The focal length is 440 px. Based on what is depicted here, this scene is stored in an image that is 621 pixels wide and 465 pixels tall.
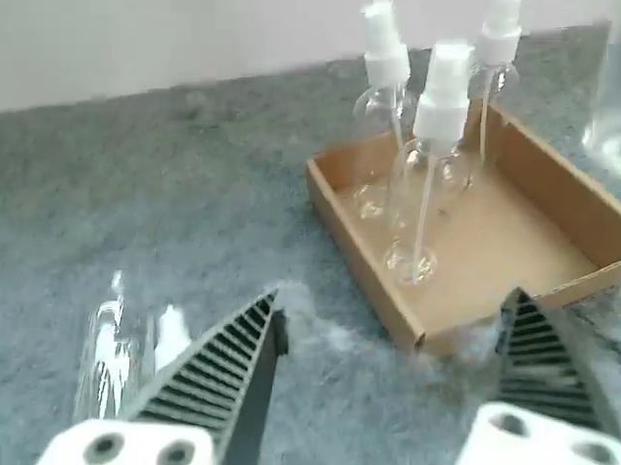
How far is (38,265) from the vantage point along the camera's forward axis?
0.30m

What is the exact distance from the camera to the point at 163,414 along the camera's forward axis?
8.4 centimetres

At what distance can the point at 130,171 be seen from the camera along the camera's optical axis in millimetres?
365

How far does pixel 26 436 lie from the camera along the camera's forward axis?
0.761ft

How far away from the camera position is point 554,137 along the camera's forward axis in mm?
369

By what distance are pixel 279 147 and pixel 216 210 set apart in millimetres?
85

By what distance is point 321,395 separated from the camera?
23.9 centimetres

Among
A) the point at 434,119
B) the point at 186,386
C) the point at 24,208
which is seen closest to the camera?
the point at 186,386

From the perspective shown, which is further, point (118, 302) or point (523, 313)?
point (118, 302)

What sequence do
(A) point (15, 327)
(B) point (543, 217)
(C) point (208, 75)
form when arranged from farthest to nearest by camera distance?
(C) point (208, 75) → (B) point (543, 217) → (A) point (15, 327)

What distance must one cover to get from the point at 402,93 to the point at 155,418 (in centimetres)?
21.6

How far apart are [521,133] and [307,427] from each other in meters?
0.24

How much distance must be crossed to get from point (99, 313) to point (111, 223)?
7.8 centimetres

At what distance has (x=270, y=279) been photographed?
0.29 m

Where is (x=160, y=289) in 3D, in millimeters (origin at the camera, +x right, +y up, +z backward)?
(-98, -37, -288)

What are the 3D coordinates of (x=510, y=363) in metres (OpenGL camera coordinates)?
(0.042, -0.028, -0.094)

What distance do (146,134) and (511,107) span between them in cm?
32.9

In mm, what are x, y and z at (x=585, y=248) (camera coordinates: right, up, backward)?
(176, -10, -284)

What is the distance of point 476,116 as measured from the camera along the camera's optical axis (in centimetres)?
33.2

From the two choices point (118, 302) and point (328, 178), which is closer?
point (118, 302)

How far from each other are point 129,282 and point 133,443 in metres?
0.24

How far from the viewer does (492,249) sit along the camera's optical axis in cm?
29.6
